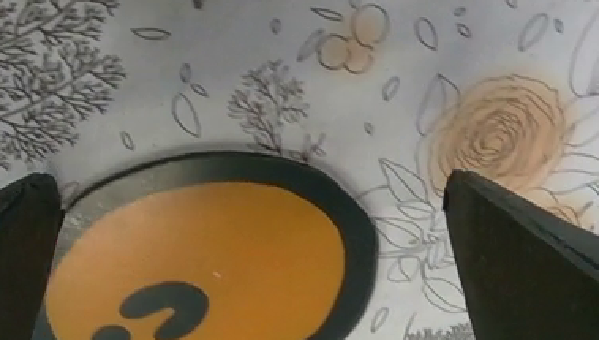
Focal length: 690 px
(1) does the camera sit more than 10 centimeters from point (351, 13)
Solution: yes
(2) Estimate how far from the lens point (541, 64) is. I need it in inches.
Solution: 6.7 inches
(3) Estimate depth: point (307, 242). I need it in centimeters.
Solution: 17.7 centimeters
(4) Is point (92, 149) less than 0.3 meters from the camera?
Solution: yes
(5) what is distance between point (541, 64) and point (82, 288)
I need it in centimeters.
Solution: 12.4 centimeters
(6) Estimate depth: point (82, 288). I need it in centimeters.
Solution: 16.5 centimeters
